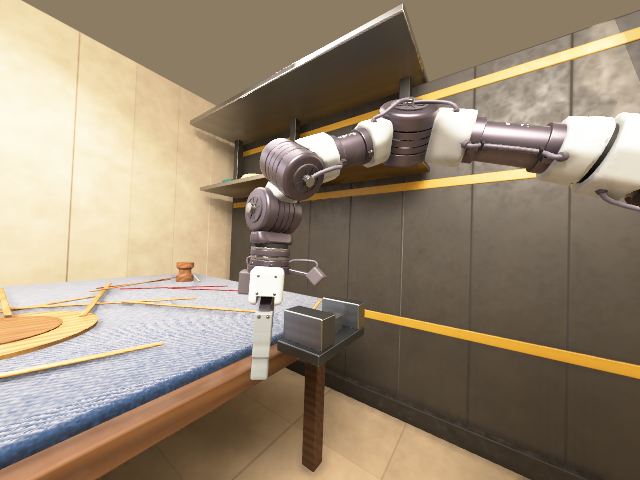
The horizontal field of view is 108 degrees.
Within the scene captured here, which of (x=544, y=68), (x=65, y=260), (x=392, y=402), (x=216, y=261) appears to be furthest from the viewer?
(x=216, y=261)

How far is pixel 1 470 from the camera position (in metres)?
0.284

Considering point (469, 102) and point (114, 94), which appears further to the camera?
point (114, 94)

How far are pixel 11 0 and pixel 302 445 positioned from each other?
2759 millimetres

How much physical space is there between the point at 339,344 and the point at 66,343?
681 millimetres

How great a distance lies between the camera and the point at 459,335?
120.3 centimetres

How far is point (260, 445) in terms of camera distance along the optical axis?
1.131m

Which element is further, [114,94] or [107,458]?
[114,94]

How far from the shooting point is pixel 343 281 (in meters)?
1.611

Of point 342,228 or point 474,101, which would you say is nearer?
point 474,101

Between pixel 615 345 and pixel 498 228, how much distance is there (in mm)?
594

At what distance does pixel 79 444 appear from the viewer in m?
0.323

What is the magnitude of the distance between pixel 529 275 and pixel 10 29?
9.715ft

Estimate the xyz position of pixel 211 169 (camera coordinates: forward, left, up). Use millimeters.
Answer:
(2217, 1036, 673)

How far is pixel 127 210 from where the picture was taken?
1.700m

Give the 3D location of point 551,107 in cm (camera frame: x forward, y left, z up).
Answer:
(103.8, -103.5, 59.2)

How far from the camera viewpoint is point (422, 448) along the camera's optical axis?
1.146 metres

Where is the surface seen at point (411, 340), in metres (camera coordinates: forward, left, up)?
(1.343, -0.529, -0.581)

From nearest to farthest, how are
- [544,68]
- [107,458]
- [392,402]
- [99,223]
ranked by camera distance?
[107,458] < [544,68] < [392,402] < [99,223]

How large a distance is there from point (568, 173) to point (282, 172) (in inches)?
15.36

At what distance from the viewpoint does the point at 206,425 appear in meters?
1.241

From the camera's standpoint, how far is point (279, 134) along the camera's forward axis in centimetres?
202.3

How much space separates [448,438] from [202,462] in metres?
1.190
